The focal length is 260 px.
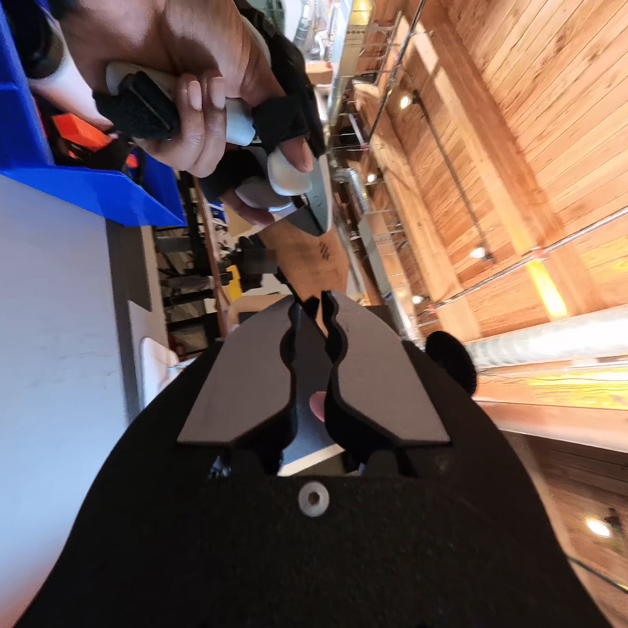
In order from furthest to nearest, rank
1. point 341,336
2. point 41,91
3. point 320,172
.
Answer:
point 41,91, point 320,172, point 341,336

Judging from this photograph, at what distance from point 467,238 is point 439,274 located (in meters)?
0.504

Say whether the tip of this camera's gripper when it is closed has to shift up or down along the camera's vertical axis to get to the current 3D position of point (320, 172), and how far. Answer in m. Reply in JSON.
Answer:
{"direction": "up", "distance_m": 0.096}

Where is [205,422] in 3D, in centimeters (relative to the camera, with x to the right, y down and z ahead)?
(-2.8, 2.8, 6.7)

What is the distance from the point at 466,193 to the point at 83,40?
3.637m

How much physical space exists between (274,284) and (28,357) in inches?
176.11

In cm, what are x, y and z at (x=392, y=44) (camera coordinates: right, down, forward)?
(99.0, -342.3, 334.5)

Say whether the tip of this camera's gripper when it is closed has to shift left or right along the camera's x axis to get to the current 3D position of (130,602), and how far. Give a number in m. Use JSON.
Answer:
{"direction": "left", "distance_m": 0.026}

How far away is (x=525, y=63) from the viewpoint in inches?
85.23

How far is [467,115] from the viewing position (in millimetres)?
2357

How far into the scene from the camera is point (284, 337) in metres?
0.096

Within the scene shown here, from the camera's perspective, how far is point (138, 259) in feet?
1.688

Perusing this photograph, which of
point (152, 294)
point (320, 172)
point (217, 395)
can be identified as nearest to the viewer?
point (217, 395)

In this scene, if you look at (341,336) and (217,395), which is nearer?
(217,395)

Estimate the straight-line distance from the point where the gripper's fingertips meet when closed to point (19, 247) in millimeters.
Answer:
298

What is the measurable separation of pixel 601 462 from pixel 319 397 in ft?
11.381

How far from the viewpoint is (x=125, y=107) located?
130 millimetres

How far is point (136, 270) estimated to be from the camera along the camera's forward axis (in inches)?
19.44

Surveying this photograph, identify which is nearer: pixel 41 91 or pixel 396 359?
pixel 396 359

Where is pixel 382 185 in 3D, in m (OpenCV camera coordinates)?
(1.176, -2.186, 4.499)

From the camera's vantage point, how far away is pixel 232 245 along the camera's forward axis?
2.500 metres

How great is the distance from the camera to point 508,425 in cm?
220.7

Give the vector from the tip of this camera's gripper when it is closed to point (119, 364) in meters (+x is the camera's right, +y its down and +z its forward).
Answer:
(-0.270, 0.079, 0.223)

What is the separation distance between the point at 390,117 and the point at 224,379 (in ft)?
16.375

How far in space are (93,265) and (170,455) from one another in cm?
41.3

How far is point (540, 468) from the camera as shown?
2.826 m

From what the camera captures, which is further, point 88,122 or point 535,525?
point 88,122
